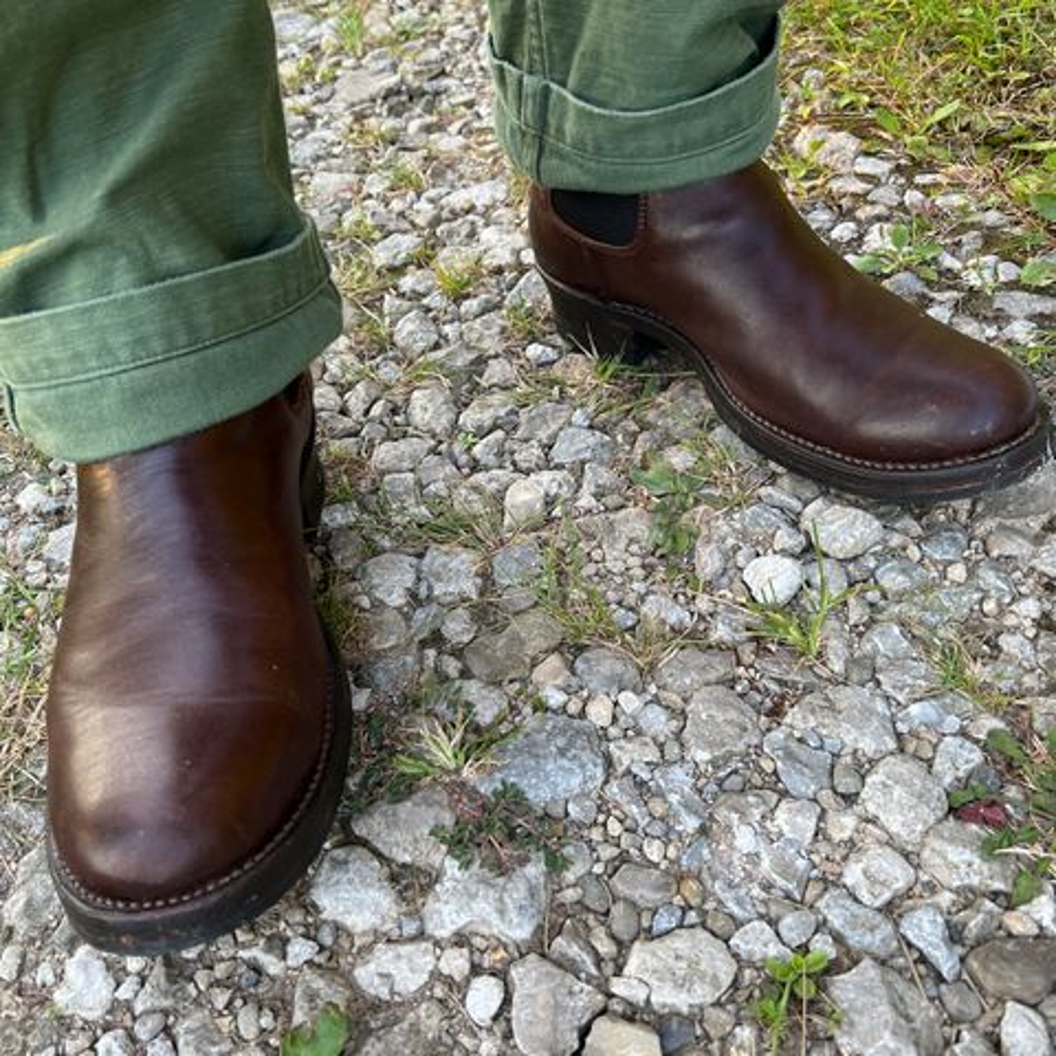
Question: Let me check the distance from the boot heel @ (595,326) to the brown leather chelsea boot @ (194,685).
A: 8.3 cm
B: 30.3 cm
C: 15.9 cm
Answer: B

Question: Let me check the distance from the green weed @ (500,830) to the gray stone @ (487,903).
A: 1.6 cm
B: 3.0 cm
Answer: B

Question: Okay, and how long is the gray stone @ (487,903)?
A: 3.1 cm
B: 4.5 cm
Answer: B

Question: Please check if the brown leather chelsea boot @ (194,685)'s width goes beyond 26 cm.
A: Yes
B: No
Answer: B

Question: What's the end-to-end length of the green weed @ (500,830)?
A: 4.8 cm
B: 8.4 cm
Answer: A

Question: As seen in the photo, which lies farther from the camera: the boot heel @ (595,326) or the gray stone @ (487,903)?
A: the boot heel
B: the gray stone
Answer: A

